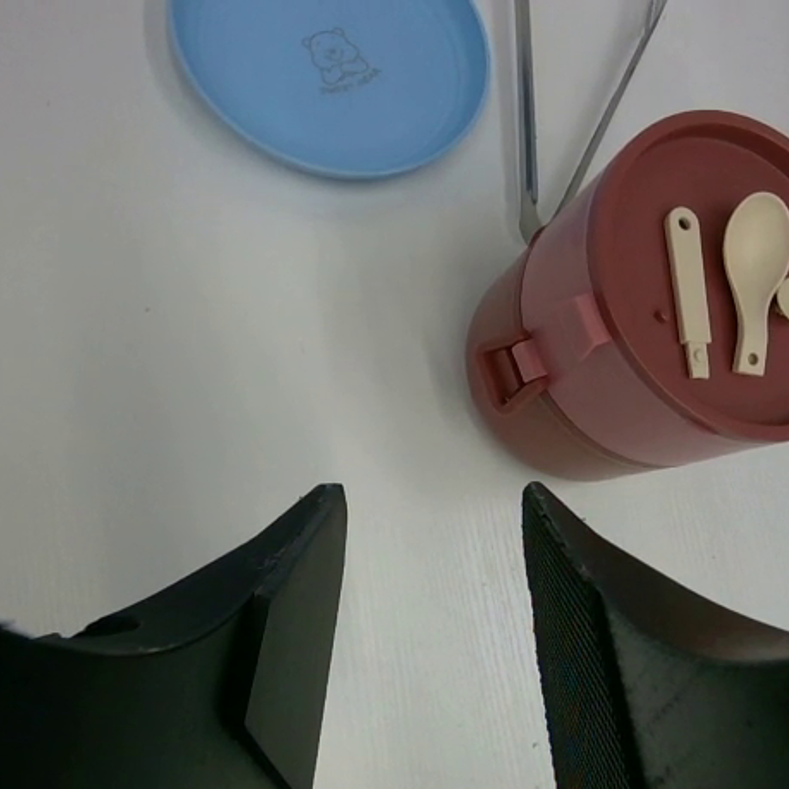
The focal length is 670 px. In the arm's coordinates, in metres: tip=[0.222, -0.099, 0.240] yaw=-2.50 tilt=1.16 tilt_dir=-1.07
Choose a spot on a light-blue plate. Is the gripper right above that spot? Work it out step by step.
Light-blue plate: pixel (341, 86)
Where the gripper would land: (307, 557)
Error right in the picture ≈ 0.007 m
Error up in the picture ≈ 0.293 m
Picture right, in the arm's axes = (cos(yaw), sin(yaw)) = (cos(-2.50), sin(-2.50)) = (-0.801, -0.598)
Picture up, in the arm's axes = (-sin(yaw), cos(yaw)) = (0.598, -0.801)
Move = error right * picture right + error up * picture up = 0.007 * (-0.801, -0.598) + 0.293 * (0.598, -0.801) = (0.170, -0.239) m
New position = tip + move = (0.222, -0.099) + (0.170, -0.239) = (0.392, -0.338) m
Length of the move = sqrt(0.170^2 + (-0.239)^2) = 0.293 m
Lined up (within 0.02 m)? 0.293 >= 0.02, so no
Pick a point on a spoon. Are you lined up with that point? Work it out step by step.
Spoon: pixel (757, 248)
Where the gripper would land: (307, 557)
Error right in the picture ≈ 0.159 m
Error up in the picture ≈ 0.118 m
Picture right, in the arm's axes = (cos(yaw), sin(yaw)) = (cos(-2.50), sin(-2.50)) = (-0.801, -0.598)
Picture up, in the arm's axes = (-sin(yaw), cos(yaw)) = (0.598, -0.801)
Move = error right * picture right + error up * picture up = 0.159 * (-0.801, -0.598) + 0.118 * (0.598, -0.801) = (-0.057, -0.190) m
New position = tip + move = (0.222, -0.099) + (-0.057, -0.190) = (0.165, -0.289) m
Length of the move = sqrt((-0.057)^2 + (-0.190)^2) = 0.198 m
Lined up (within 0.02 m)? 0.198 >= 0.02, so no
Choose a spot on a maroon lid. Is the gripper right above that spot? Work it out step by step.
Maroon lid: pixel (700, 162)
Where the gripper would land: (307, 557)
Error right in the picture ≈ 0.142 m
Error up in the picture ≈ 0.161 m
Picture right, in the arm's axes = (cos(yaw), sin(yaw)) = (cos(-2.50), sin(-2.50)) = (-0.801, -0.598)
Picture up, in the arm's axes = (-sin(yaw), cos(yaw)) = (0.598, -0.801)
Move = error right * picture right + error up * picture up = 0.142 * (-0.801, -0.598) + 0.161 * (0.598, -0.801) = (-0.017, -0.214) m
New position = tip + move = (0.222, -0.099) + (-0.017, -0.214) = (0.205, -0.313) m
Length of the move = sqrt((-0.017)^2 + (-0.214)^2) = 0.215 m
Lined up (within 0.02 m)? 0.215 >= 0.02, so no
